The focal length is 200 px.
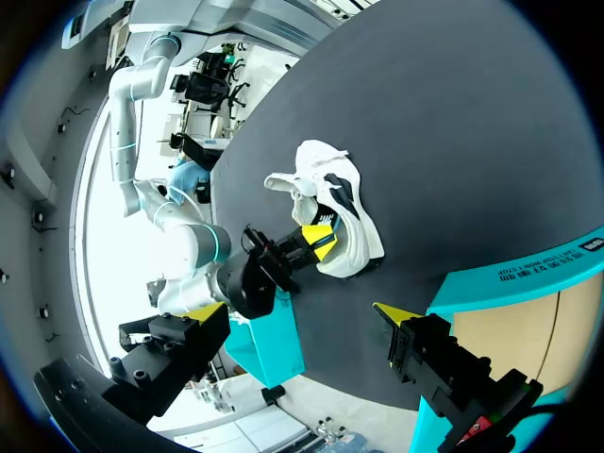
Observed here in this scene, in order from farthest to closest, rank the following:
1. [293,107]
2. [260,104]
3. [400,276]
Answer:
[260,104]
[293,107]
[400,276]

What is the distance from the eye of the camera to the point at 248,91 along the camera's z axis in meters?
2.393

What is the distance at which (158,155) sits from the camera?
2.722 meters

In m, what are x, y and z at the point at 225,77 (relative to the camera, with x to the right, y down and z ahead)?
(-1.587, -3.250, 3.069)

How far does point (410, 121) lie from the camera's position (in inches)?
10.51

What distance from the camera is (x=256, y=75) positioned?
222.4 cm

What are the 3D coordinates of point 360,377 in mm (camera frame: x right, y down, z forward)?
(144, 348, 363)

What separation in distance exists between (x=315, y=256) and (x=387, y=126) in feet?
0.868

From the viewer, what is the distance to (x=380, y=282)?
1.104 feet

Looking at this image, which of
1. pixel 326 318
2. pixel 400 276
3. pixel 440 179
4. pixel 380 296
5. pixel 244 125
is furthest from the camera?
pixel 244 125

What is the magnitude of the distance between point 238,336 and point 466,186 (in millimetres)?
912

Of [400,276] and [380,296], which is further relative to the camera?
[380,296]

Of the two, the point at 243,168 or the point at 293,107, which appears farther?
the point at 243,168

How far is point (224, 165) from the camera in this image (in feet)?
3.040

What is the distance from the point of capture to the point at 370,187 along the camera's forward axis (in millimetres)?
344

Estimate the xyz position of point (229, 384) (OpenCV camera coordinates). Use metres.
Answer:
(-0.983, 2.146, 2.052)

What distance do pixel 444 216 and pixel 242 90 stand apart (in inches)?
136.75

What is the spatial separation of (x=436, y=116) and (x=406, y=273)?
0.271 m

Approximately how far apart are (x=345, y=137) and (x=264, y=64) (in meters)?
2.787

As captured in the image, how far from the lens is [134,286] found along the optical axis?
7.022ft

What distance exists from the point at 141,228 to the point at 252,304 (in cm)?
322.9

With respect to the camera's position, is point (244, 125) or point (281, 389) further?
point (281, 389)

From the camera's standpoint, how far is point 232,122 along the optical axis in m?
2.794
